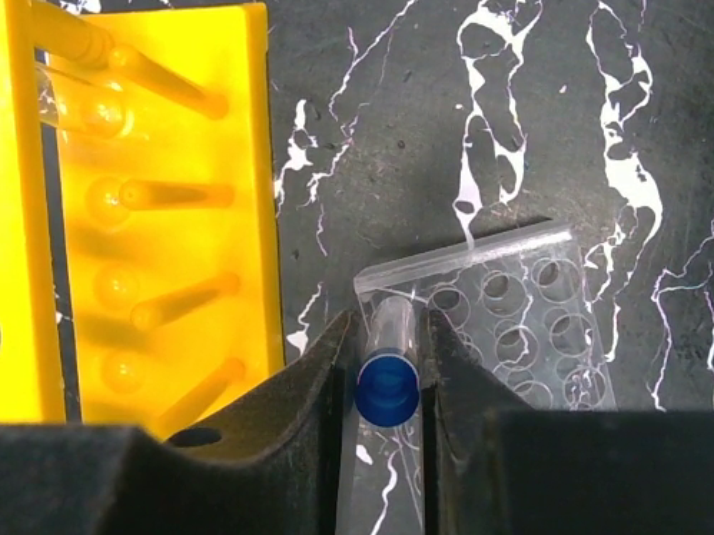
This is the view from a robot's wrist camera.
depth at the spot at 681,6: 213 mm
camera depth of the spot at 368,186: 236 mm
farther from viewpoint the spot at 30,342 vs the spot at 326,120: the spot at 326,120
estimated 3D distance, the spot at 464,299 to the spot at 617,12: 121 mm
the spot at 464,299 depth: 231 mm
